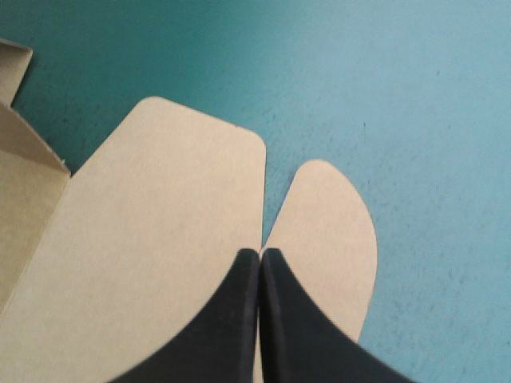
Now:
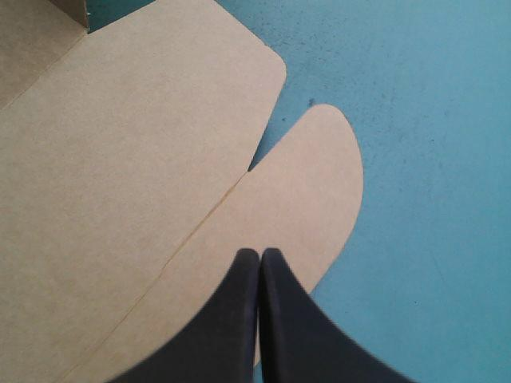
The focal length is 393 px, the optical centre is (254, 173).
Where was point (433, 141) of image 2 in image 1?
[507, 351]
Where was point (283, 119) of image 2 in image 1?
hidden
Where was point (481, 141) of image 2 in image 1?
out of view
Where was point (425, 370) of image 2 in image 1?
out of view
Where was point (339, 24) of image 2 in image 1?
[404, 164]
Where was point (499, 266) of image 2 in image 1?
out of view
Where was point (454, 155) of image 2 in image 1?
out of view
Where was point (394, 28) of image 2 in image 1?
[481, 171]
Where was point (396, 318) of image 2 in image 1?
out of view
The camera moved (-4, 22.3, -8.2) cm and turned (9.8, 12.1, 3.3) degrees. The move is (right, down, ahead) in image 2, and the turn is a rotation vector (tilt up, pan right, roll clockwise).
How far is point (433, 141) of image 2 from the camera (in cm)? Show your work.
Same point in image 1: (507, 351)
Lens distortion: small
Without the rotation = (507, 351) rotated by (-9.8, -12.1, -3.3) degrees = (430, 401)
Shift in y = 401 - 141 = 260 px
Pixels from centre = 401 - 173 = 228 px
Depth = (focal length × move down - pixels from centre × move ahead) / shift = (393 × 22.3 - 228 × (-8.2)) / 260 = (8763.9 - (-1869.6)) / 260 = 10633.5 / 260 = 40.9 cm
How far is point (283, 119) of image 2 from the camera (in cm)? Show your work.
Same point in image 1: hidden, so can't triangulate
Estimated depth ≈ 39.9 cm
